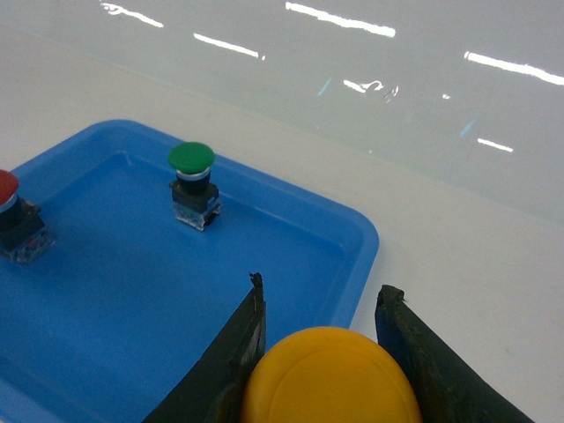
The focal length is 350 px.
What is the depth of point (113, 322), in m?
0.262
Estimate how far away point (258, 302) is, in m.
0.087
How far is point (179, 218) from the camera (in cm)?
33.3
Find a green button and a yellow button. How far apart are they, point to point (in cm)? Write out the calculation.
Green button: at (192, 181), depth ~ 29.1 cm
Yellow button: at (330, 380), depth ~ 6.9 cm
Difference across the image ~ 10.8 cm
Depth difference = 29.1 - 6.9 = 22.2 cm
Distance = sqrt(difference across the image**2 + depth difference**2) = sqrt(10.8**2 + 22.2**2) = 24.7 cm
